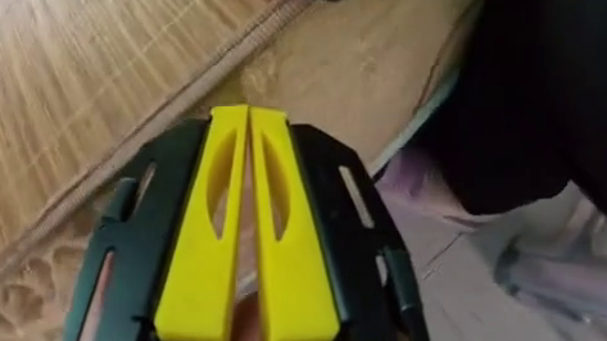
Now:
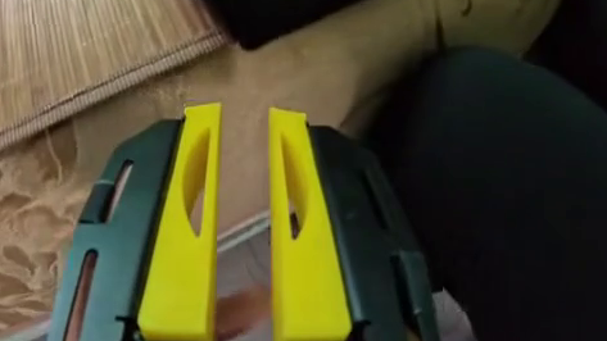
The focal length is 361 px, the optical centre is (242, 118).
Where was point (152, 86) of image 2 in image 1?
[241, 74]
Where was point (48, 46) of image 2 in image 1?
[104, 64]
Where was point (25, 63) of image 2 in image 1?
[85, 90]
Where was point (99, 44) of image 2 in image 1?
[162, 43]
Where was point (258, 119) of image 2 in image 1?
[363, 75]
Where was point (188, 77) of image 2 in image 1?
[278, 52]
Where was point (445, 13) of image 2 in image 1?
out of view
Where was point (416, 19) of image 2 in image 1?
out of view
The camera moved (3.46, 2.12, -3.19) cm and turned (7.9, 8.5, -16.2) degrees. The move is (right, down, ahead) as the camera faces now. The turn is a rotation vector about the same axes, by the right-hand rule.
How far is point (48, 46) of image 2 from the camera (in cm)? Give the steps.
Match in image 1: (104, 64)
Lens distortion: too large to triangulate
Estimated depth ~ 27.1 cm
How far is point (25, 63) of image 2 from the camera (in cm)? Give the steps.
Match in image 1: (85, 90)
Lens distortion: too large to triangulate
Estimated depth ~ 26.5 cm
